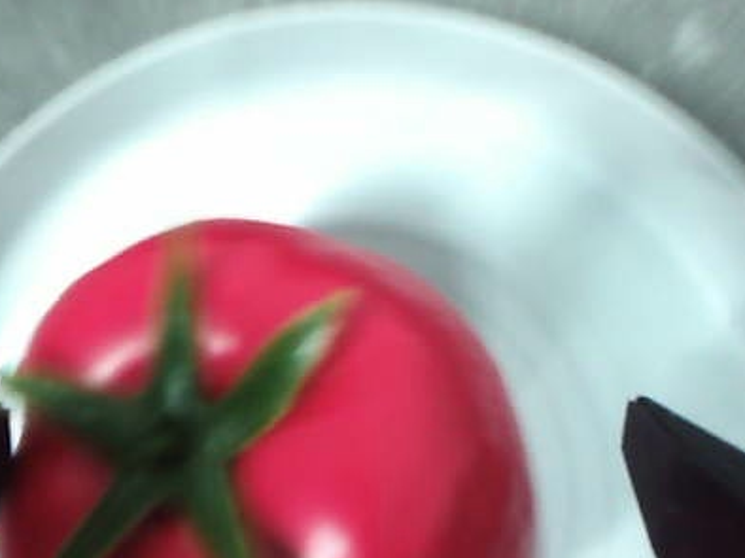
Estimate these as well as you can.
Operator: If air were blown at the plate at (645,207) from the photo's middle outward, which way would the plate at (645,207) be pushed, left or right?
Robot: right
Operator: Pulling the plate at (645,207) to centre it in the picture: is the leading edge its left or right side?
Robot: left
